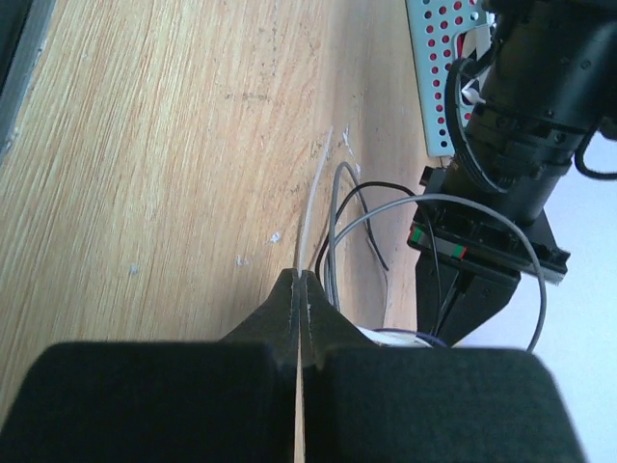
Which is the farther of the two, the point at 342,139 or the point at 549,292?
the point at 549,292

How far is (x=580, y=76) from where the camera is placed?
174 millimetres

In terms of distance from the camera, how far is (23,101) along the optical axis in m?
0.095

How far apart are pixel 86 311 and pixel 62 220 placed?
0.085 feet

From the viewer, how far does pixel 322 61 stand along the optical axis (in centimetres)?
24.0

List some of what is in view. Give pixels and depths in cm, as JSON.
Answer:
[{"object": "pale strip", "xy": [310, 206], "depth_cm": 21.8}]

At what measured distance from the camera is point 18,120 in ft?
0.306

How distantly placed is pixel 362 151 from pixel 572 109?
5.60 inches

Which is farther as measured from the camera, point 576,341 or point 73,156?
point 576,341

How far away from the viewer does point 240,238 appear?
16.4cm

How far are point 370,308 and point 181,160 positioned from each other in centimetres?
19.5

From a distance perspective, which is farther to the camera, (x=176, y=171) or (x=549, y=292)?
(x=549, y=292)

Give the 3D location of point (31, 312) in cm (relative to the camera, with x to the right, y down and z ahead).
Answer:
(-7.0, 2.0, 9.4)

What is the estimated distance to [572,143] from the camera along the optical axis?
18.8 centimetres

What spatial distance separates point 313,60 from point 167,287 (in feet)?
0.549

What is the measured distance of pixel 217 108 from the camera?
155mm

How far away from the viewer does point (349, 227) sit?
9.85 inches

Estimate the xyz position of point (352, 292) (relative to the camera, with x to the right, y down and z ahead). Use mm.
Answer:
(28, 41, 262)
